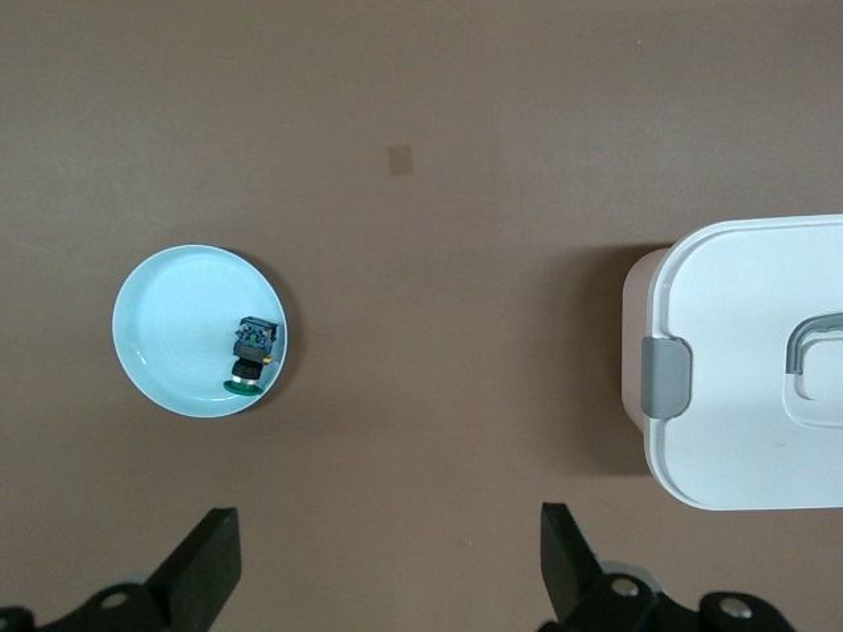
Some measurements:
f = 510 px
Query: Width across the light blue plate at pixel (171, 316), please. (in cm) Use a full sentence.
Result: The width across the light blue plate at pixel (171, 316) works out to 18.7 cm.
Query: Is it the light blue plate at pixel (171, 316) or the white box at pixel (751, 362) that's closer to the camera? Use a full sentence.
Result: Of the two, the light blue plate at pixel (171, 316) and the white box at pixel (751, 362), the one nearest the camera is the white box.
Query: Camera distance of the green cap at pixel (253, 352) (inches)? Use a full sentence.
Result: From the lens, the green cap at pixel (253, 352) is about 20.6 in away.
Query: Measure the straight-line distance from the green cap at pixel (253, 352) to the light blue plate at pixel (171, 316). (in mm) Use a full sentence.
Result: The actual distance between the green cap at pixel (253, 352) and the light blue plate at pixel (171, 316) is close to 109 mm.
